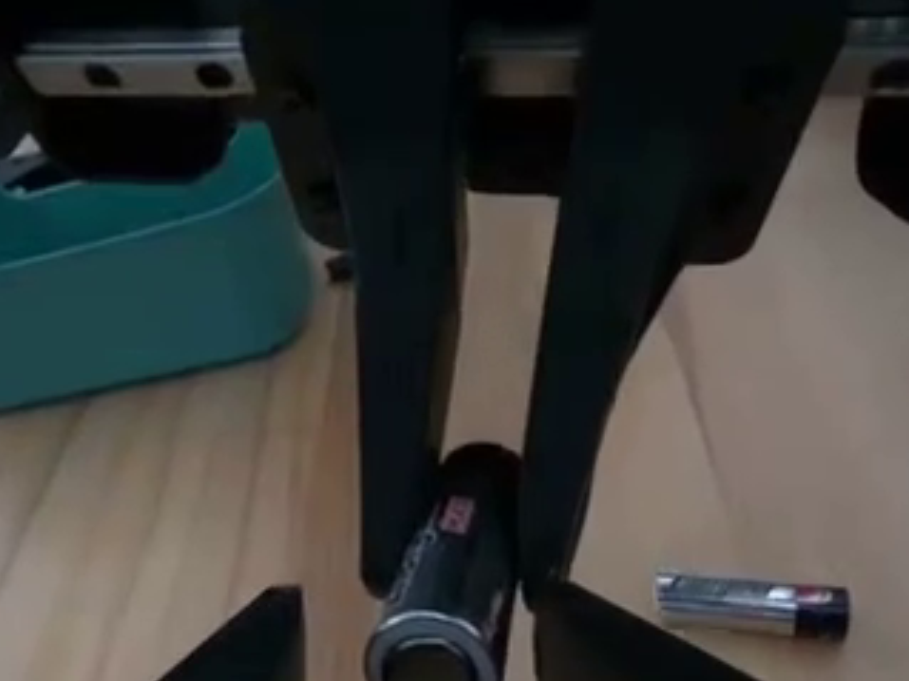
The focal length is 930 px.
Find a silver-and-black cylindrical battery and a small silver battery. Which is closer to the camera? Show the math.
Silver-and-black cylindrical battery: pixel (437, 653), depth ≈ 9.0 cm
Small silver battery: pixel (708, 602), depth ≈ 25.9 cm
Compare the depths: 9.0 < 25.9
Closer: silver-and-black cylindrical battery
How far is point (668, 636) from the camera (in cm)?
8.8
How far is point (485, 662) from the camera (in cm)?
8.9
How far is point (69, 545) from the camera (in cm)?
35.1
